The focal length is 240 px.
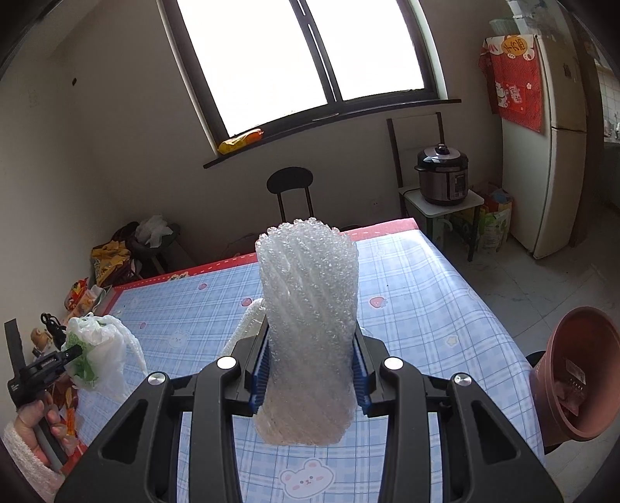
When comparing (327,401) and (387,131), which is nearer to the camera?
(327,401)

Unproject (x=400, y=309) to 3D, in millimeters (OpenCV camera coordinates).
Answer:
(150, 85, 364)

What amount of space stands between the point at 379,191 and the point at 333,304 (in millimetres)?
1420

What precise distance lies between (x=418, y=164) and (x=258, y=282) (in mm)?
987

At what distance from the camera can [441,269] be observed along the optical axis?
377 millimetres

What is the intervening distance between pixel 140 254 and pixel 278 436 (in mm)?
1374

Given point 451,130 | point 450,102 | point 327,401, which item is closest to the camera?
point 327,401

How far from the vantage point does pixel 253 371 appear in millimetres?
77

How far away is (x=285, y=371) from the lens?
9.7 centimetres

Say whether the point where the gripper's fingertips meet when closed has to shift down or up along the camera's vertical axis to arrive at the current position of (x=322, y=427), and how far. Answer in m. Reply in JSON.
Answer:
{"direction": "down", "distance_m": 0.045}

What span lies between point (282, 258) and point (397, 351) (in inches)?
11.11

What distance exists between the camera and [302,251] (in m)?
0.105

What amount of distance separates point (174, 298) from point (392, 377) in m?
0.676

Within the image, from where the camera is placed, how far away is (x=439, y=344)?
11.23 inches

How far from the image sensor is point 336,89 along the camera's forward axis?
111.1 cm

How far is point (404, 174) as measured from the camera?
4.318 feet

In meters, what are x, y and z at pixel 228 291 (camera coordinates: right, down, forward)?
(-0.194, 0.082, 0.547)

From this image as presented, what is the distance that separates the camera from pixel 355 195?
1394mm

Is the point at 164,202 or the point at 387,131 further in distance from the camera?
the point at 164,202

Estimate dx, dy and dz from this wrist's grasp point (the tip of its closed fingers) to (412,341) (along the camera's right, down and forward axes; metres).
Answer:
(0.150, 0.086, 0.183)

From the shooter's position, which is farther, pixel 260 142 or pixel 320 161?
pixel 320 161

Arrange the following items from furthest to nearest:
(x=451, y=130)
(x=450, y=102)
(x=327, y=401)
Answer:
(x=451, y=130), (x=450, y=102), (x=327, y=401)

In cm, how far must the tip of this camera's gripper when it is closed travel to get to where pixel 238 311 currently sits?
39.0

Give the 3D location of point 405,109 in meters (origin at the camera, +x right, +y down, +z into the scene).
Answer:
(0.549, -0.838, 1.081)

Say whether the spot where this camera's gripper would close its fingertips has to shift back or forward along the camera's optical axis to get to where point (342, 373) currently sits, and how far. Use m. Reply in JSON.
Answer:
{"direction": "back", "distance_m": 0.032}

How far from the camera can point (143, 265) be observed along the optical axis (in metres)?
1.123

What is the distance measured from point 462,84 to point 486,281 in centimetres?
122.3
